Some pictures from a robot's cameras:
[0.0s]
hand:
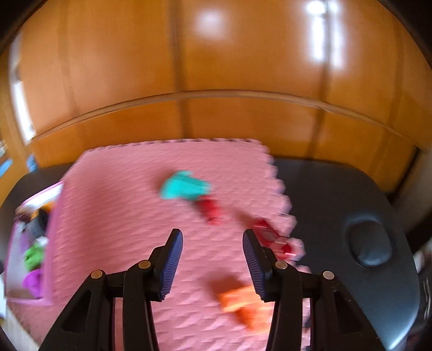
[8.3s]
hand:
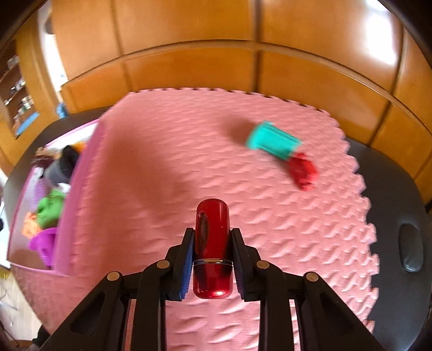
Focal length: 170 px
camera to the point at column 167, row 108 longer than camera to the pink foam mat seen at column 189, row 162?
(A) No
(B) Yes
(B) Yes
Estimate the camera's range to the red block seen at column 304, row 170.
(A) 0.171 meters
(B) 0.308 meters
(A) 0.171 meters
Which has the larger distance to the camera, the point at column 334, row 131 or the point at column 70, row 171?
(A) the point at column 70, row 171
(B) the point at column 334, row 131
(B) the point at column 334, row 131
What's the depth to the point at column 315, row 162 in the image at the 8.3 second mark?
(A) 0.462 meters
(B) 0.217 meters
(B) 0.217 meters
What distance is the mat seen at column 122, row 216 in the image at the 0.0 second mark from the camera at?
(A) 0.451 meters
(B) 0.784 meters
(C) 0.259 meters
(C) 0.259 meters
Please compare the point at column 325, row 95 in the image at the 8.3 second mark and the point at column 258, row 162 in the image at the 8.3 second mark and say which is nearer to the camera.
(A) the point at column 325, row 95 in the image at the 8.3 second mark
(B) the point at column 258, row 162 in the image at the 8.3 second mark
(B) the point at column 258, row 162 in the image at the 8.3 second mark
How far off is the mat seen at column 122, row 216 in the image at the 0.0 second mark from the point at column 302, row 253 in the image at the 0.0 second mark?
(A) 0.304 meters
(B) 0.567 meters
(A) 0.304 meters
